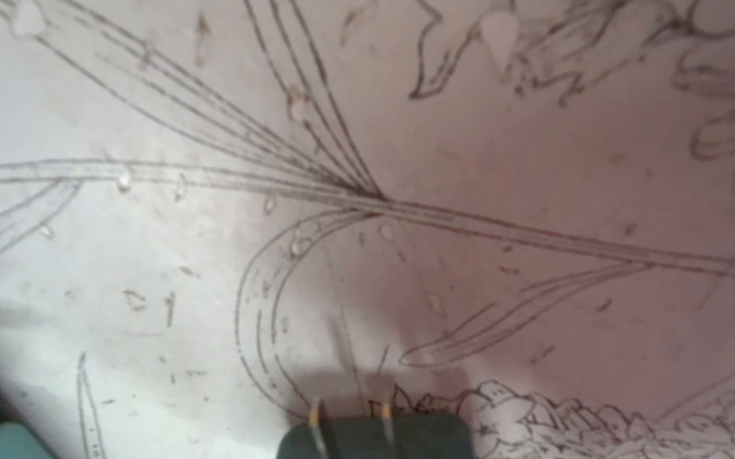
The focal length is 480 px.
[request] i need the depth for pixel <434, 274>
[reply] 8.7cm.
[request] Next, the distance between pixel <661, 164> and pixel <63, 219>.
[reply] 10.2cm.
[request] What depth does the camera see pixel <235, 136> at?
[reply] 8.0cm.
[request] how far away is pixel <63, 219> from the camera in this shot
[reply] 8.9cm.
[request] How far away does pixel <468, 33> sit from the point where this was shot?
[reply] 7.2cm.
